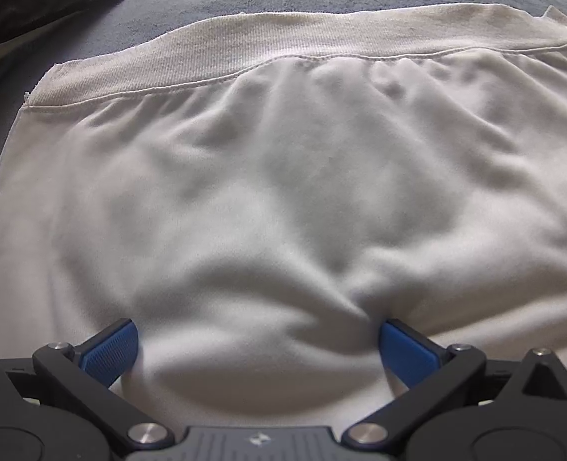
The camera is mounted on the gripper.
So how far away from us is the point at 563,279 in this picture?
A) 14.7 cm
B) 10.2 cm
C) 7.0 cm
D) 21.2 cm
A
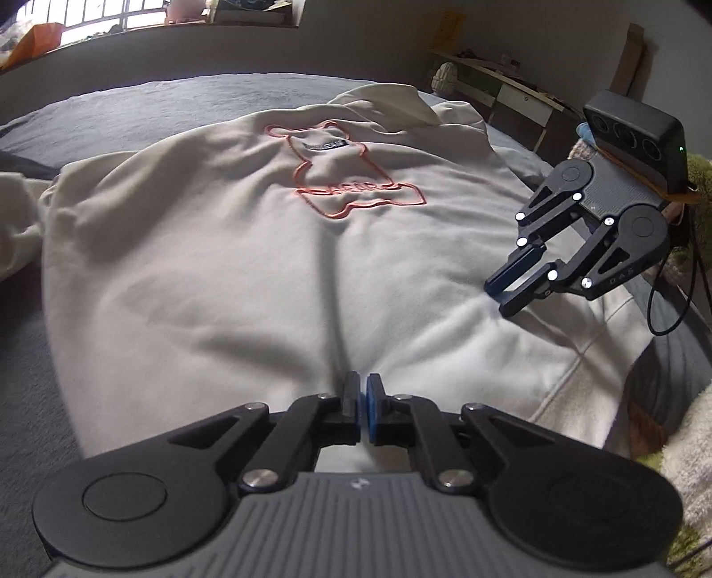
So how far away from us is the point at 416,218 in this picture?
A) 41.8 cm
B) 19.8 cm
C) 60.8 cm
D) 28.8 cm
D
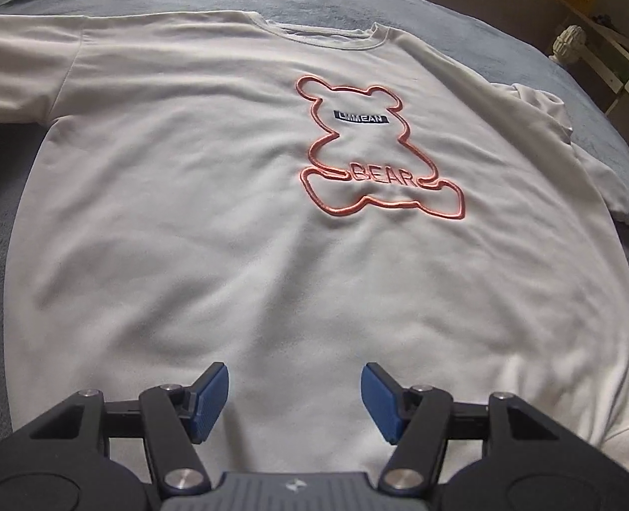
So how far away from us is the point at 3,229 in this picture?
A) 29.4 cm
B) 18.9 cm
B
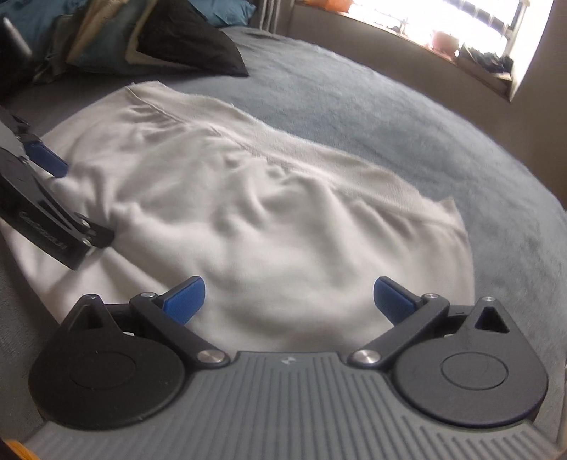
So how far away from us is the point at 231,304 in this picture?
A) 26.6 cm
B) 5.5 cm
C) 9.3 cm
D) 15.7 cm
D
